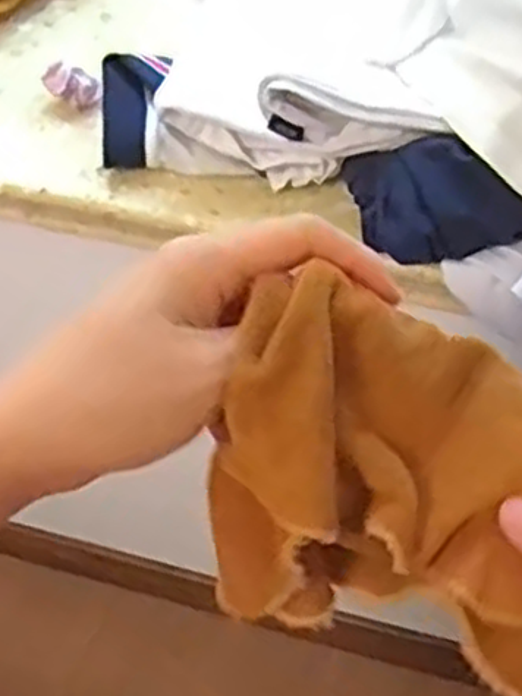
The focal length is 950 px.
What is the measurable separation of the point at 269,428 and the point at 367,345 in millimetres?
49

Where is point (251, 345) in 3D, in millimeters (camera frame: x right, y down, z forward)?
(-3, -1, 330)

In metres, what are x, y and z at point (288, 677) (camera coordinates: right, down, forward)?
(0.033, 0.390, 1.115)

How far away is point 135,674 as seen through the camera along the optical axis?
45.52 inches

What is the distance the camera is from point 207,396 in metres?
0.329

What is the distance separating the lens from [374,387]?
1.121ft

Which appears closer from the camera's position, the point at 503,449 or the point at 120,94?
the point at 503,449

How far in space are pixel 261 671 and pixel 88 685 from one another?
0.205 meters

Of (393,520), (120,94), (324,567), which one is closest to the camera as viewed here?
(393,520)

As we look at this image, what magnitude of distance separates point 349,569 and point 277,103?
1.081 ft

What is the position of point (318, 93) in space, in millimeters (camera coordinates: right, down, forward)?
(37, -158, 594)

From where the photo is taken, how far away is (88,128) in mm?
716

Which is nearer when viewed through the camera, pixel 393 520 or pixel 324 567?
pixel 393 520

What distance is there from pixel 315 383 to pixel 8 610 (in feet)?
3.271

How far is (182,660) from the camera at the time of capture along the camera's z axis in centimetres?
116.2

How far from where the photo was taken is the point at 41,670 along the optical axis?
1163mm

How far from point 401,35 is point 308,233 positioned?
0.313 metres

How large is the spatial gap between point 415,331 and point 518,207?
24.7 centimetres

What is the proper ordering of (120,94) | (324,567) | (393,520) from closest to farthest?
(393,520)
(324,567)
(120,94)

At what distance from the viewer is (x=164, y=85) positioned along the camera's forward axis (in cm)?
64.7

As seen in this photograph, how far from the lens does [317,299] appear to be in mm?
331

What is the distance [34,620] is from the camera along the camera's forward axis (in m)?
1.208
